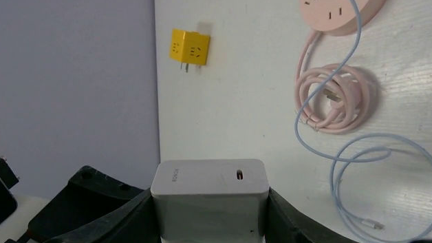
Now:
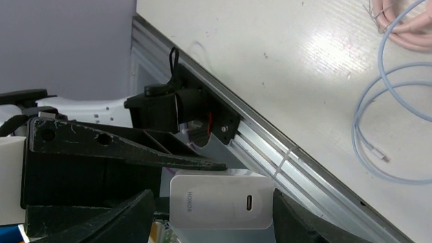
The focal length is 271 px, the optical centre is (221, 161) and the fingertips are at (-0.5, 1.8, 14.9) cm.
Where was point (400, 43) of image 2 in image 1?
[331, 132]
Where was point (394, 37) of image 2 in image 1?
[325, 130]
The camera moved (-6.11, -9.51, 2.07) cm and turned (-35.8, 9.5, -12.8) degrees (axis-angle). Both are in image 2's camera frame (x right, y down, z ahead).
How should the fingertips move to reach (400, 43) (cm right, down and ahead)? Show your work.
Same point in image 1: (331, 132)
Lens distortion: small
With the camera's turn undone = (331, 132) rotated by (35.8, -9.5, 12.8) degrees = (330, -40)
Parallax in y = -40 − 43 = -83 px
Pixels from centre = -40 − 161 = -201 px
Depth = (focal length × move down − pixels from centre × move ahead) ÷ parallax = (271 × (-9.51) − (-201) × 2.07) ÷ (-83) = (-2577.21 − (-416.07)) ÷ (-83) = -2161.14 ÷ (-83) = 26.0 cm
Right of the camera ≈ 17.4 cm
Down from the camera ≈ -11.4 cm
Offset = (right, down, depth) − fingertips = (17.4, -11.4, 26.0) − (-0.5, 1.8, 14.9) = (17.9, -13.2, 11.1) cm
Between the fingers? no
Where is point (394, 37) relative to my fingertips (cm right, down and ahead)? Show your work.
Same point in image 1: (325, 130)
Lens distortion: small
With the camera's turn undone = (325, 130) rotated by (35.8, -9.5, 12.8) degrees = (324, -46)
Parallax in y = -46 − 37 = -83 px
Pixels from centre = -46 − 161 = -207 px
Depth = (focal length × move down − pixels from centre × move ahead) ÷ parallax = (271 × (-9.51) − (-207) × 2.07) ÷ (-83) = (-2577.21 − (-428.49)) ÷ (-83) = -2148.72 ÷ (-83) = 25.9 cm
Right of the camera ≈ 16.8 cm
Down from the camera ≈ -12.0 cm
Offset = (right, down, depth) − fingertips = (16.8, -12.0, 25.9) − (-0.5, 1.8, 14.9) = (17.3, -13.8, 11.0) cm
Between the fingers? no
